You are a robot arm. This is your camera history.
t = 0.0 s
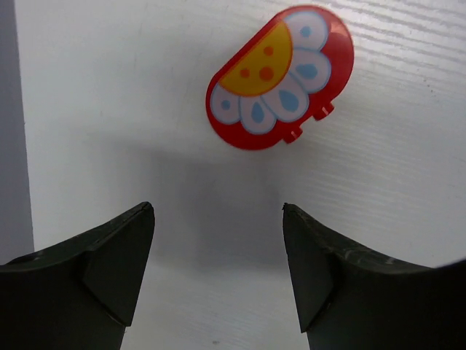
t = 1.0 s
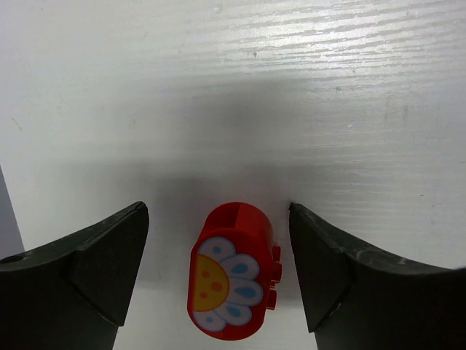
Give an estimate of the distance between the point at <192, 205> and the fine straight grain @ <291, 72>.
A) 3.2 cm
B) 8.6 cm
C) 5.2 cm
B
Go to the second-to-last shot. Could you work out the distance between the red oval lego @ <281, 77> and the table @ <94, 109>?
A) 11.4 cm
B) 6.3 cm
A
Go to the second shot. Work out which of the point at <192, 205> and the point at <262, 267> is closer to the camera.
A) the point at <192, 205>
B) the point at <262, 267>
B
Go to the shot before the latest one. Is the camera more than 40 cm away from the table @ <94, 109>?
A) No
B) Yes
A
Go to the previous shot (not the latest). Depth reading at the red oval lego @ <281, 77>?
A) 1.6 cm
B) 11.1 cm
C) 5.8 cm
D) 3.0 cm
B
